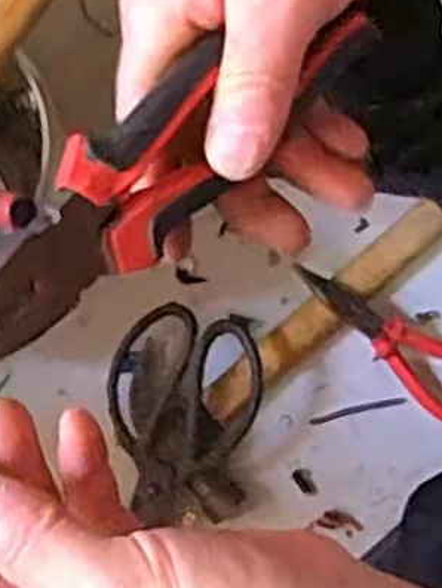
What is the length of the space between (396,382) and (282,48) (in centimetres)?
51.5

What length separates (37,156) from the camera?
669mm

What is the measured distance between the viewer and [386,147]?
756 mm

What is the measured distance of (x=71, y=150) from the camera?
0.300 metres

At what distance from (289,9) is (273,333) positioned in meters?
0.500

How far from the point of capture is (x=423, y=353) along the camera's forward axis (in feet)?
2.587

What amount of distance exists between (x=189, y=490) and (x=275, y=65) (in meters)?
0.486

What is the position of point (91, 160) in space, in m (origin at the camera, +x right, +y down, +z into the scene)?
(-0.039, -0.041, 0.301)

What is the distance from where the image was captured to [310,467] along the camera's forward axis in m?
0.765

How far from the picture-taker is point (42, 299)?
0.298m

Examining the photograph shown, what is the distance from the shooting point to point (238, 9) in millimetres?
302

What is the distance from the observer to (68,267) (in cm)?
30.1

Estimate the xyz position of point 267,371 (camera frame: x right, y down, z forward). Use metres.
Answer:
(0.036, 0.060, 0.774)

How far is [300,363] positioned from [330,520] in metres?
0.121

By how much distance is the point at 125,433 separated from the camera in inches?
28.93

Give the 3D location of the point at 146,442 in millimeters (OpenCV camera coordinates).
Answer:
(-55, 110, 737)

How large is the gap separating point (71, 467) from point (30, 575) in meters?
0.042
